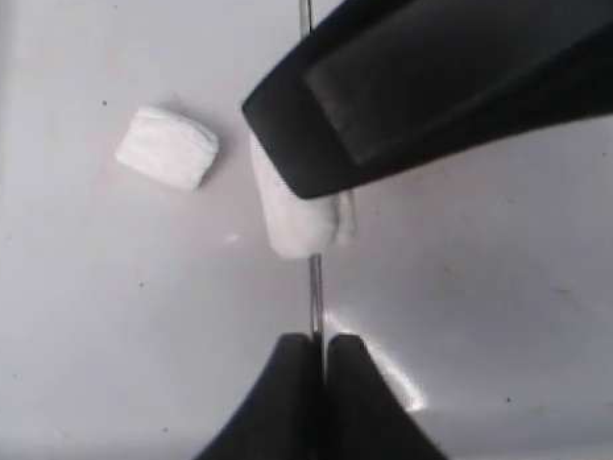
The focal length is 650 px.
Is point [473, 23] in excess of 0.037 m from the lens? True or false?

True.

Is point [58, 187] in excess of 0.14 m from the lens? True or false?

True.

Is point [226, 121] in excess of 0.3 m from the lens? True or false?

False.

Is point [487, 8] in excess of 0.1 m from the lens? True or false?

False.

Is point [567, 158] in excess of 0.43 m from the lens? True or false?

False.

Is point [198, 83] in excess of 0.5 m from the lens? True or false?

False.

